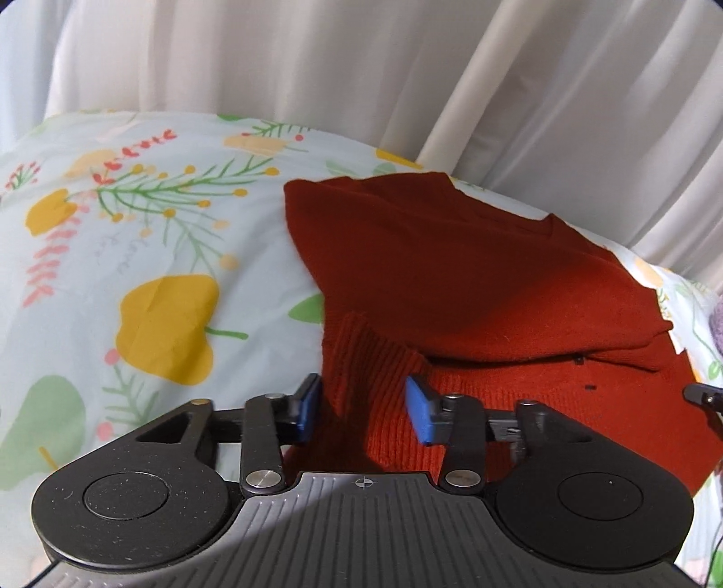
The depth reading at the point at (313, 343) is 19 cm.
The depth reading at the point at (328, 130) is 37 cm.
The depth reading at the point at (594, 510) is 4 cm.
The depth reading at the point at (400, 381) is 16 cm.
